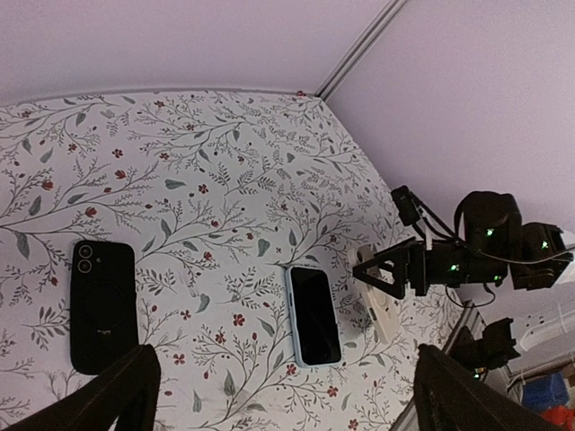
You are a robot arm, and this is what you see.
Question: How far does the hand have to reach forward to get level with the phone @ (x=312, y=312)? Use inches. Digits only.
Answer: 10.0

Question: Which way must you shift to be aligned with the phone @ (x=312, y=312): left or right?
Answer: right

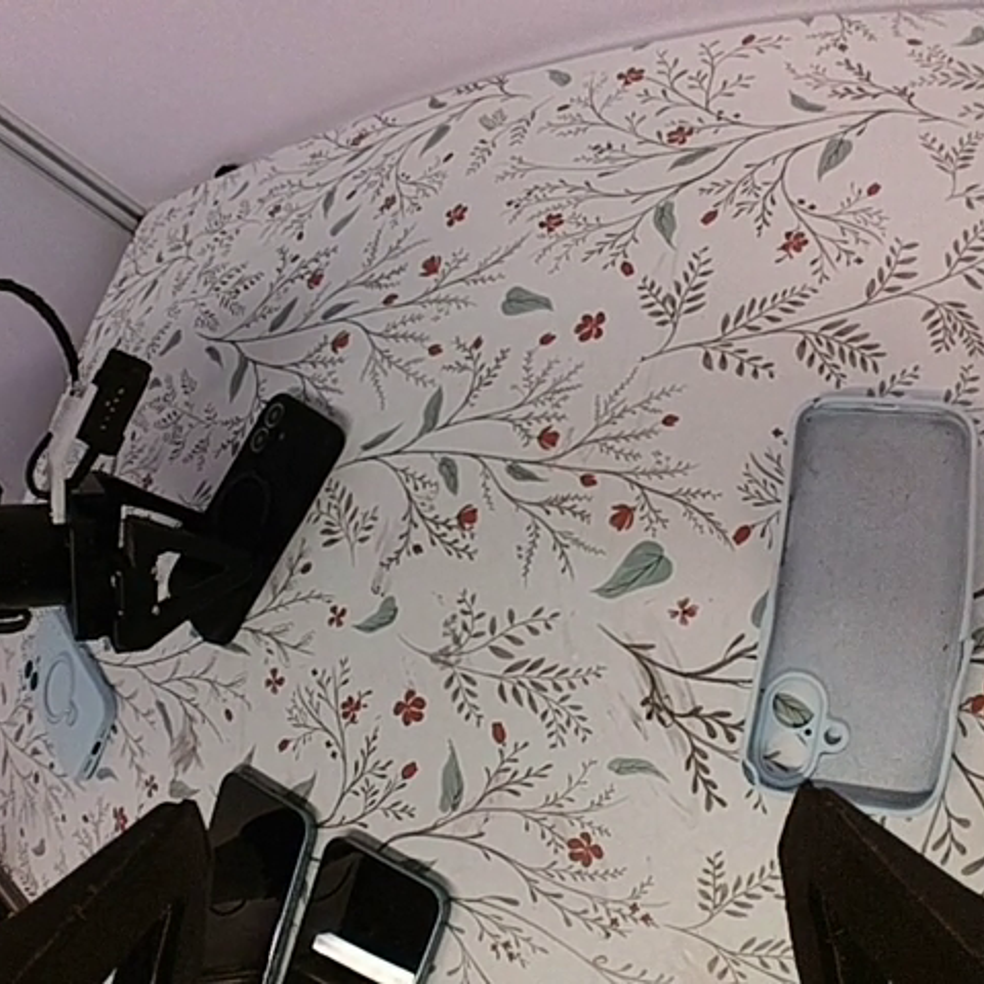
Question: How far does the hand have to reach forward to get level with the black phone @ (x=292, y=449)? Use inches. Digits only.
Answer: 12.1

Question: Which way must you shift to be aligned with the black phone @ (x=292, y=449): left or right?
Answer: left

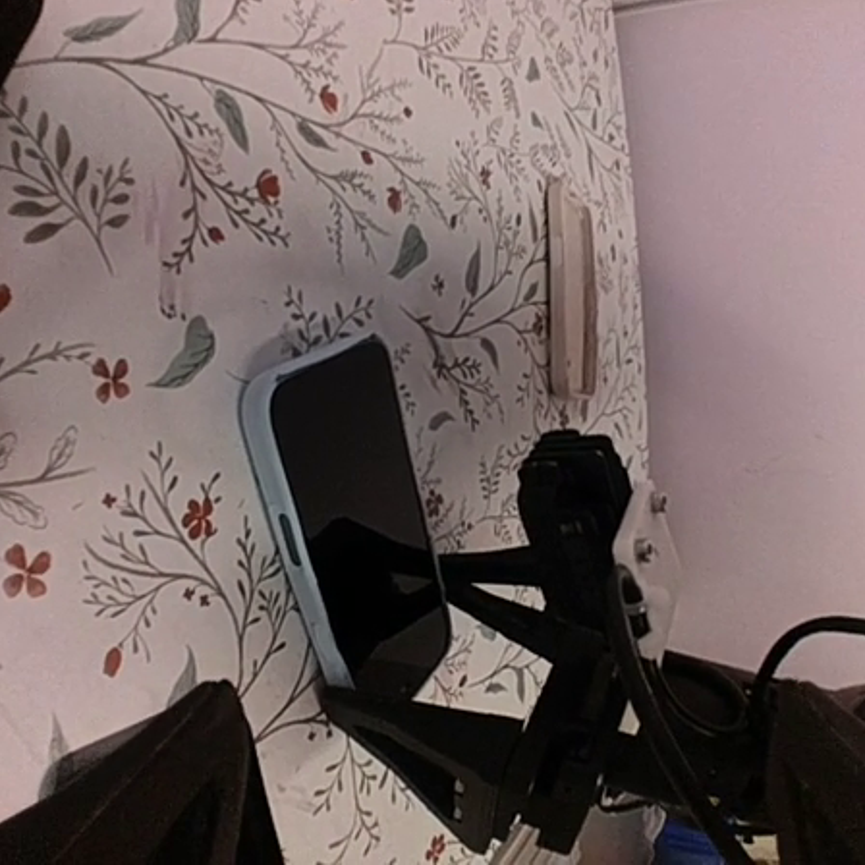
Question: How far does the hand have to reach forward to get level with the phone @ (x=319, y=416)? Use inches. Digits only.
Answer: 5.1

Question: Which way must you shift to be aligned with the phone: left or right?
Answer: left

